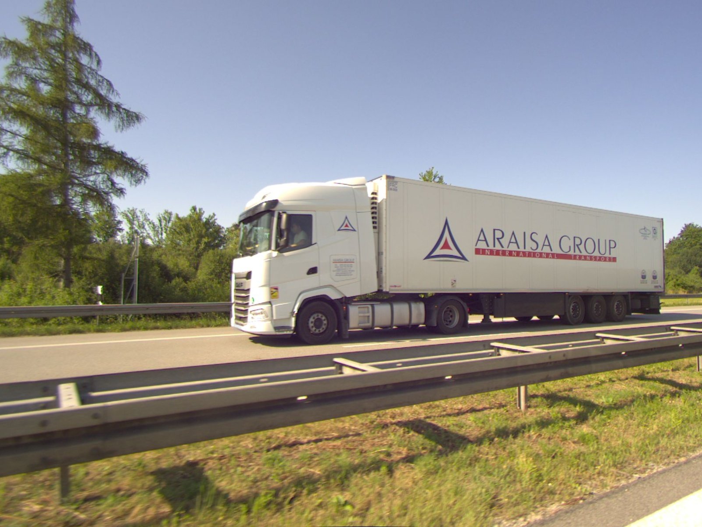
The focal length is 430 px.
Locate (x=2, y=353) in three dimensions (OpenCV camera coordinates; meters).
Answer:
(-7.85, 1.95, 10.07)

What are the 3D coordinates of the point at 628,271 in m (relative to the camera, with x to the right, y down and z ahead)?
(10.64, 0.31, 16.10)

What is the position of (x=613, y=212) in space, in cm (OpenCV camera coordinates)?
(983, -181, 1580)

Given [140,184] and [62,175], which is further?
[140,184]

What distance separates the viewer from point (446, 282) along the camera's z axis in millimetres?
11796

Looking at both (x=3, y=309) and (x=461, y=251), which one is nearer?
(x=461, y=251)

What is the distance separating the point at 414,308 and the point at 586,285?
750 cm

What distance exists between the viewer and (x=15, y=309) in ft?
49.2

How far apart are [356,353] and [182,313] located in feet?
25.4

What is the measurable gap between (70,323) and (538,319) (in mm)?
17055

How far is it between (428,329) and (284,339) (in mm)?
4673

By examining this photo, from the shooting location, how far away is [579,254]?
14.7 meters

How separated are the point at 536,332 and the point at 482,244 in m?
2.92

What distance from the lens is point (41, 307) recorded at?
15.3 meters

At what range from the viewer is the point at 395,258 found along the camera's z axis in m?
11.1

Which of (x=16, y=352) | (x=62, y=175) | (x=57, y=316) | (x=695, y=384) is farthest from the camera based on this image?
(x=62, y=175)

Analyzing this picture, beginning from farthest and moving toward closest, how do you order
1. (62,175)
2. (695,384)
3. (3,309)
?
1. (62,175)
2. (3,309)
3. (695,384)

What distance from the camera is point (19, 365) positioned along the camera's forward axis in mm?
8404

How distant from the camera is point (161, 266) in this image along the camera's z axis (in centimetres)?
5454

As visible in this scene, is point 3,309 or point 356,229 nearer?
point 356,229

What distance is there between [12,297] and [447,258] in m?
15.5

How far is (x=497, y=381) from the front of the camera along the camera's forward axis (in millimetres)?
3920

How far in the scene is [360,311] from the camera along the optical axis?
414 inches
